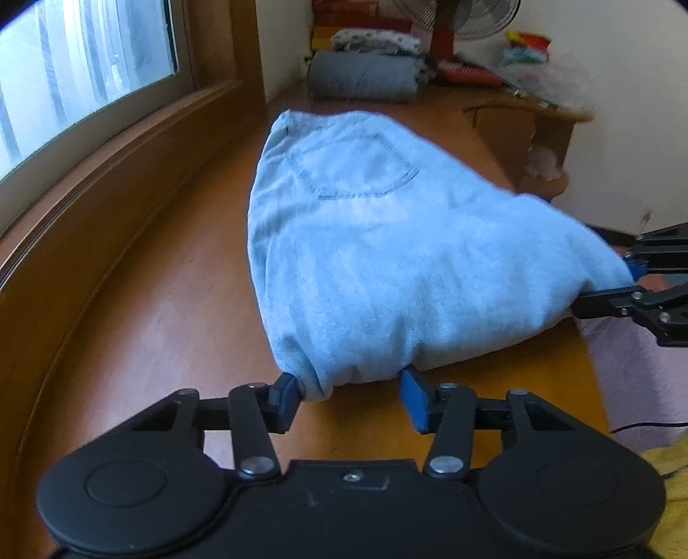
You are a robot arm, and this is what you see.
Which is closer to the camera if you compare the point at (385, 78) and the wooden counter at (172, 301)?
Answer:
wooden counter at (172, 301)
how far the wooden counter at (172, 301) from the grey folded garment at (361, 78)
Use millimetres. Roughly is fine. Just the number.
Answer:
605
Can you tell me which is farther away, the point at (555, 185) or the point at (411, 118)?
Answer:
point at (555, 185)
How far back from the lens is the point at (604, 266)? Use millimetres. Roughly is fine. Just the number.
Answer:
171
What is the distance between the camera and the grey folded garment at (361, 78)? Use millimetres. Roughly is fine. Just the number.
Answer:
578
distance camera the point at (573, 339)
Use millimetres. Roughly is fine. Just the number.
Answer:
194
